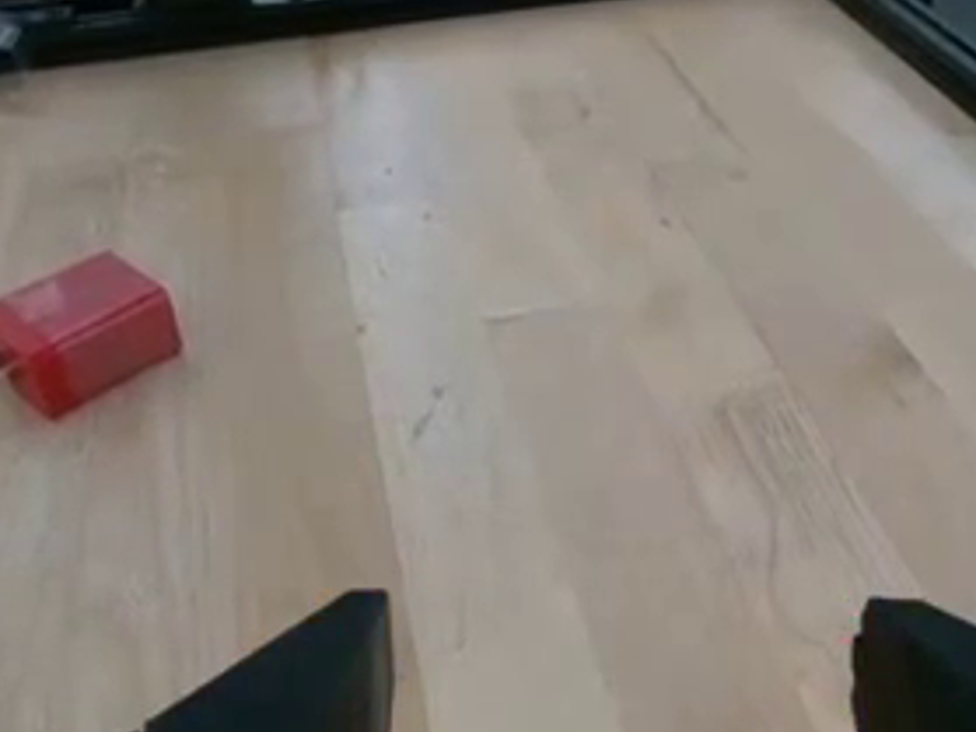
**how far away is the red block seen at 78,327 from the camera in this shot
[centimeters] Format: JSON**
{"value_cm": 38.6}

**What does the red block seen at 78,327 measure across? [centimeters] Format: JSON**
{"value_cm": 6.1}

